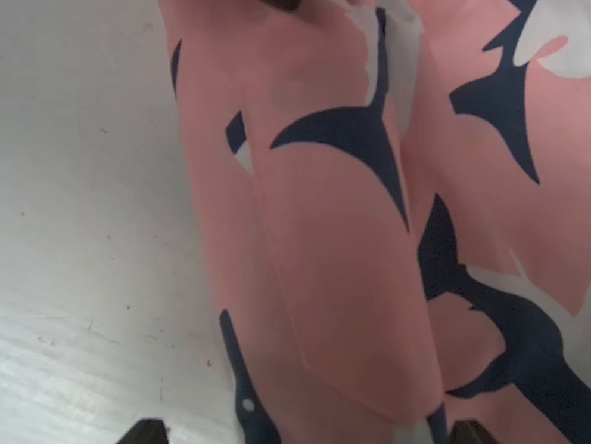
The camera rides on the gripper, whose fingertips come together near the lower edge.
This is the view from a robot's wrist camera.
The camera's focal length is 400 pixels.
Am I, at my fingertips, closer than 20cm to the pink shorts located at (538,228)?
Yes
